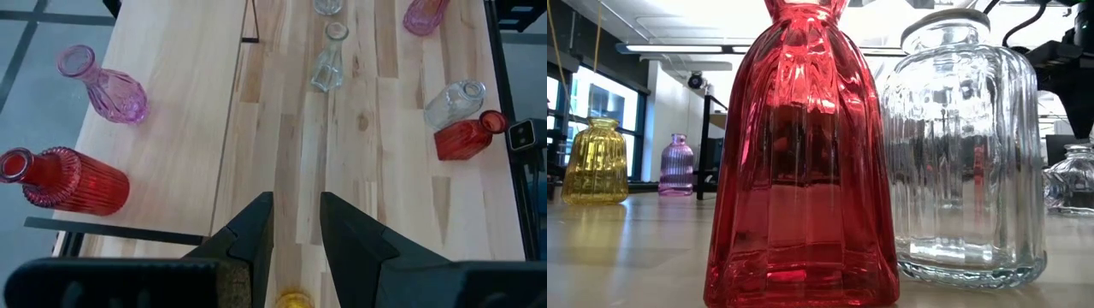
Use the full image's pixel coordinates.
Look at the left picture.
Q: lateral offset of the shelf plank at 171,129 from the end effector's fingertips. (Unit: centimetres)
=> left by 14.7cm
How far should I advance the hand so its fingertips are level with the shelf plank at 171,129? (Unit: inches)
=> 10.1in
